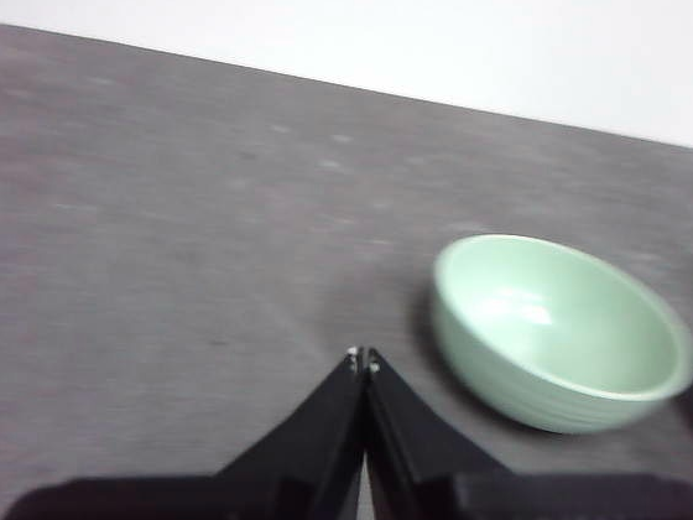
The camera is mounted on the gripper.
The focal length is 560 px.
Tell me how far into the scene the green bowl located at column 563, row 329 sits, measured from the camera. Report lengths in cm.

36.1 centimetres.

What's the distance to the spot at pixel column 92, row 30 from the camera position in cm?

68.2 centimetres.

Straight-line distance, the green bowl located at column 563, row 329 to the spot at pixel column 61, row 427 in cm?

28.7 centimetres.

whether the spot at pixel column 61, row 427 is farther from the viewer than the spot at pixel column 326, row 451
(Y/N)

Y.

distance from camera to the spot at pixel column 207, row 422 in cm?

26.3 centimetres.

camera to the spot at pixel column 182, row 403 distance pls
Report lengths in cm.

27.0 centimetres.

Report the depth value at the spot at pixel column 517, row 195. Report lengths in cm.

57.7 centimetres.

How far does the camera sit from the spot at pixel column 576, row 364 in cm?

34.1 centimetres.

